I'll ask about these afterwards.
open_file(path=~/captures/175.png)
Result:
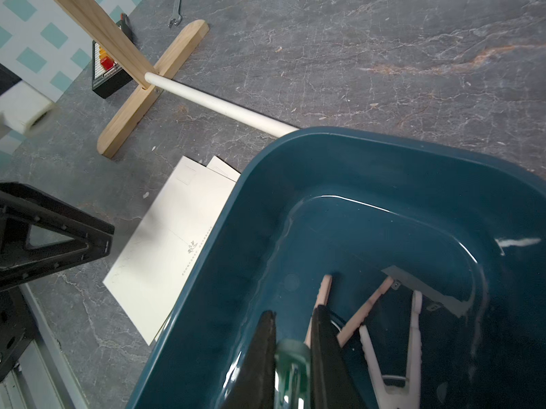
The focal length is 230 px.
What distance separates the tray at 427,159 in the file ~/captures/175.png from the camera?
11.8 cm.

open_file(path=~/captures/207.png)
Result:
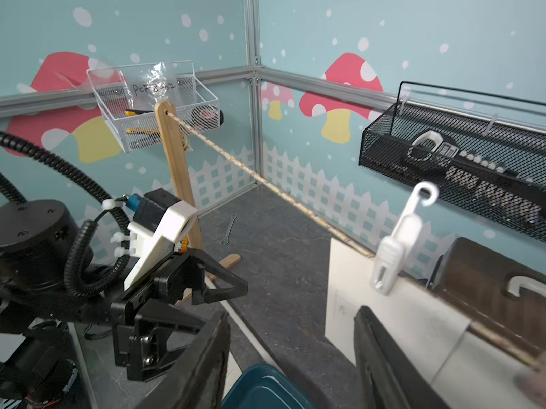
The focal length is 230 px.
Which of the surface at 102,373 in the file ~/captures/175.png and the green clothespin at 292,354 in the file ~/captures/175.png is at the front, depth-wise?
The green clothespin at 292,354 in the file ~/captures/175.png.

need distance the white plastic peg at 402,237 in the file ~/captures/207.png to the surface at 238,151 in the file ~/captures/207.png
87.2 cm.

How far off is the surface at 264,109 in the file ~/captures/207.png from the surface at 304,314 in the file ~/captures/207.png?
69.3 cm.

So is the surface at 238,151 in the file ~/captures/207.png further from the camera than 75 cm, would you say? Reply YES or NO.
YES.

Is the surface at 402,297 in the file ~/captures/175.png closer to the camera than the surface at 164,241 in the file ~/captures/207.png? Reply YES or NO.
YES.

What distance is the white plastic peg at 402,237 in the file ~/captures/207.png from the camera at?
14.2 cm.

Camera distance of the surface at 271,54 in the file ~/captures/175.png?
27.7 cm.

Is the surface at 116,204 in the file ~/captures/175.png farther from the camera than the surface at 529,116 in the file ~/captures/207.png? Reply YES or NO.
NO.

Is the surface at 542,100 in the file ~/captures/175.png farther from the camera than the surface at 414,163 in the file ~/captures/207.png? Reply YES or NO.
NO.

